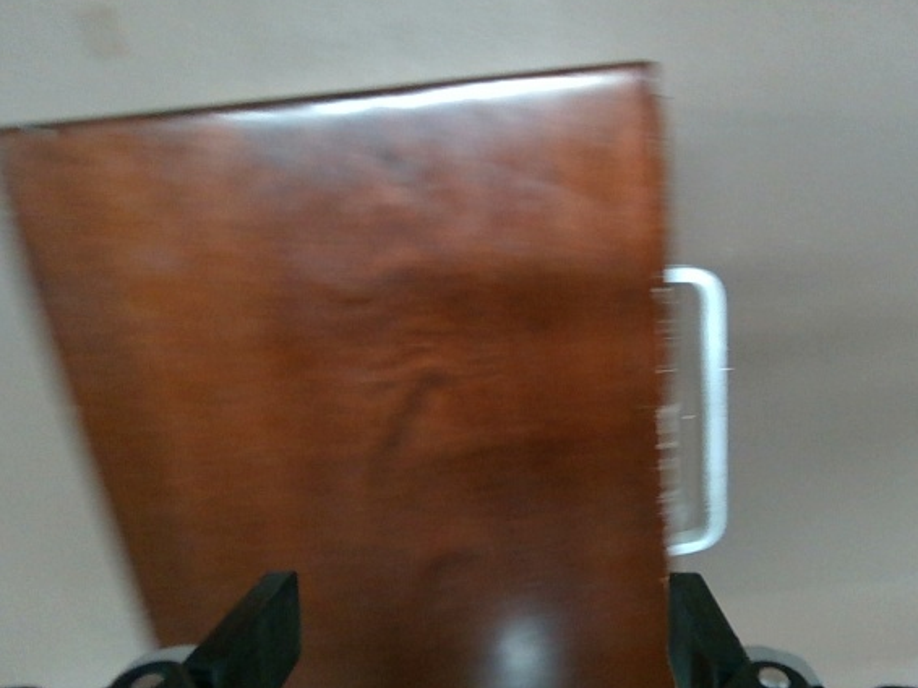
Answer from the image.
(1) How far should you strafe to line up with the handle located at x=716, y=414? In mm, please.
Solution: right: 164 millimeters
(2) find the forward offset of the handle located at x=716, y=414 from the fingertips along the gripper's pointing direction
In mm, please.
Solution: ~339 millimeters
